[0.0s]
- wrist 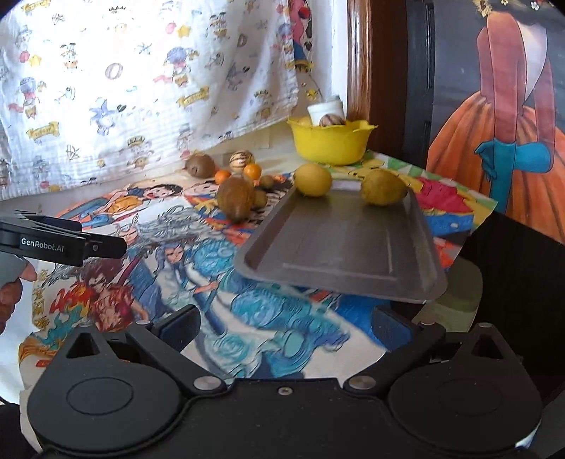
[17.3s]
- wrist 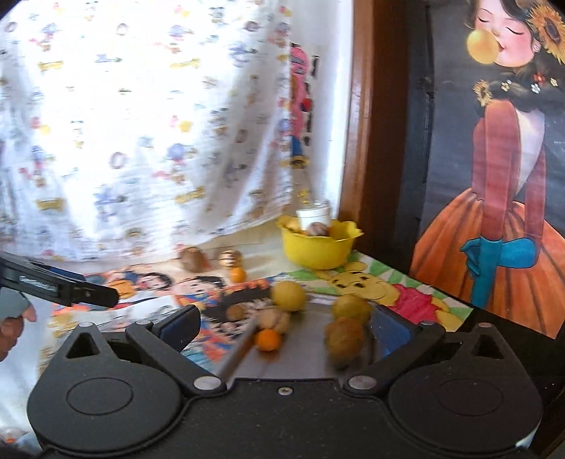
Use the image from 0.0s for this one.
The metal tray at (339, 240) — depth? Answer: 30.6 cm
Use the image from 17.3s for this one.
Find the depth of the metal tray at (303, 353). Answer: 35.5 cm
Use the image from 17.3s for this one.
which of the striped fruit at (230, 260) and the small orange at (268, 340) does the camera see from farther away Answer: the striped fruit
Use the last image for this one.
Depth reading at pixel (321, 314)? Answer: 45.3 cm
